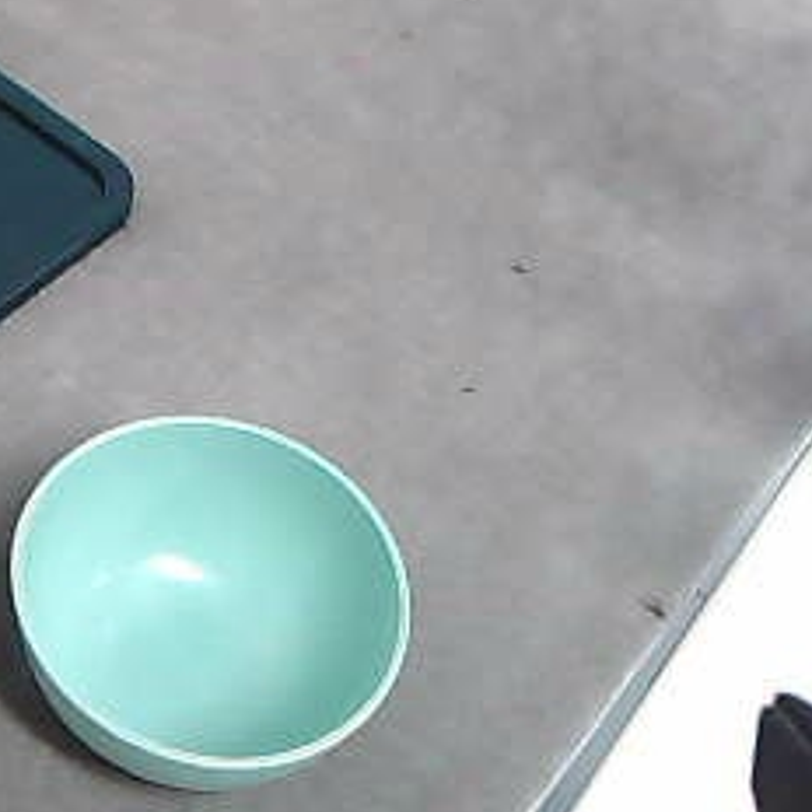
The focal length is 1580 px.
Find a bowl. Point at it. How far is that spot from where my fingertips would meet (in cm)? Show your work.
Where the fingertips would meet: pixel (186, 746), depth ≈ 12.3 cm
Bowl: pixel (211, 593), depth ≈ 52.5 cm
Ahead = object depth - fingertip depth = 52.5 - 12.3 = 40.2 cm
Right of the fingertips ≈ 1.2 cm
Down from the fingertips ≈ 4.6 cm
Straight-line distance = √(ahead² + right² + down²) = √(40.2² + 1.2² + 4.6²) = 40.5 cm
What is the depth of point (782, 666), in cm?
55.1
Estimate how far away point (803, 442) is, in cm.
62.3
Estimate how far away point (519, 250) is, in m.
0.665
